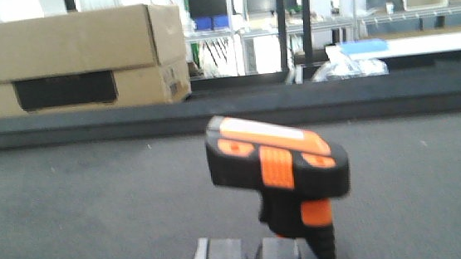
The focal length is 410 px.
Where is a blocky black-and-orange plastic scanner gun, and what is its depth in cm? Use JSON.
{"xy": [296, 170], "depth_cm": 26.6}
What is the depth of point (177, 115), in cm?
94.0
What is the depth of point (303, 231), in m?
0.301
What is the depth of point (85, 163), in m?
0.845
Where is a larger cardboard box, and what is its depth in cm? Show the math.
Location: (117, 56)
Opposite edges: (80, 12), (88, 108)
Size in pixels = √((88 - 80)² + (108 - 12)²) = 96 px
True size ≈ 21.9 cm
Distance from the camera = focal length × true size / size in pixels = 410 × 21.9 / 96 = 93.5 cm
